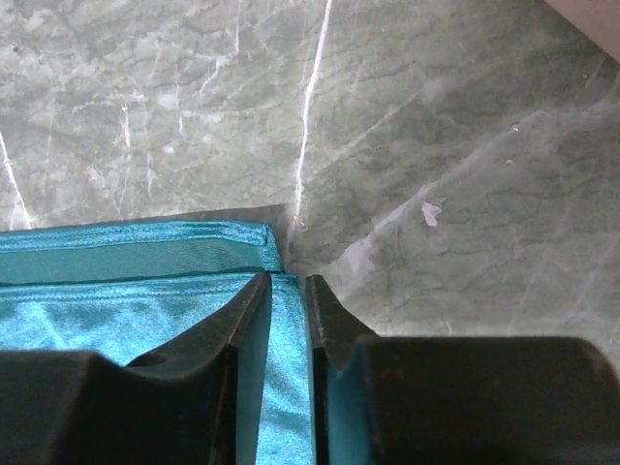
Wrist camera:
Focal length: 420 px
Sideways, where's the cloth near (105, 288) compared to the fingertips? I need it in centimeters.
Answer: 8.3 cm to the left
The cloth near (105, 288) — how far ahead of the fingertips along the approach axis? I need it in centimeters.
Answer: 1.8 cm
